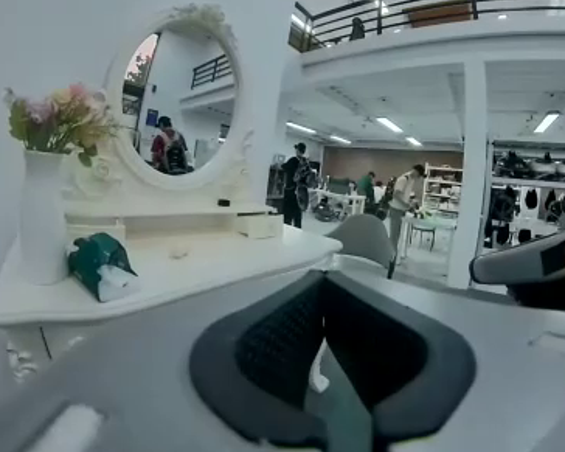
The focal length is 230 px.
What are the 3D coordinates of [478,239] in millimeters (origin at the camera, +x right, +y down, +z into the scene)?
(1880, 251, 1877)

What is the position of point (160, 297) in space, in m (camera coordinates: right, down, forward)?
(-0.232, 0.144, 0.449)

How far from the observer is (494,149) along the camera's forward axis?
1.69 meters

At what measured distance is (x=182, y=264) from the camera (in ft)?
1.94

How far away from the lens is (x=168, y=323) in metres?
0.47

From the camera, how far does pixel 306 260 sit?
741 mm

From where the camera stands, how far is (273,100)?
3.362 ft

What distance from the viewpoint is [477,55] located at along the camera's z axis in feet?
4.61

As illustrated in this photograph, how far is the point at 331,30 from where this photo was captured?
2571mm

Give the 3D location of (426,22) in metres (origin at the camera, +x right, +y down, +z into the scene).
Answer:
(1.695, -2.353, 1.762)

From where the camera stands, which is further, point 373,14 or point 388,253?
point 373,14

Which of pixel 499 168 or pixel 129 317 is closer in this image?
pixel 129 317

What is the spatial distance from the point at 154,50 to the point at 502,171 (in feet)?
9.37

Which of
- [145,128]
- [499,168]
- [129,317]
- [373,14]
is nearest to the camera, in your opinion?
[129,317]

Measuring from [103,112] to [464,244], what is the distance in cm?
274.4

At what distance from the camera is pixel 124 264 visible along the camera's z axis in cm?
43.8

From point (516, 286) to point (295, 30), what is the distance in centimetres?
388.1

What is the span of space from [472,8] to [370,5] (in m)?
1.56

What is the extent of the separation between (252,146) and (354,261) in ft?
2.97

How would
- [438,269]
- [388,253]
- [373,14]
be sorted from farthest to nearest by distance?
[438,269] > [373,14] > [388,253]

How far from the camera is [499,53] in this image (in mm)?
1250

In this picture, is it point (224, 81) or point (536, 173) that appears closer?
point (224, 81)

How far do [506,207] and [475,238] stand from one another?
0.44 metres
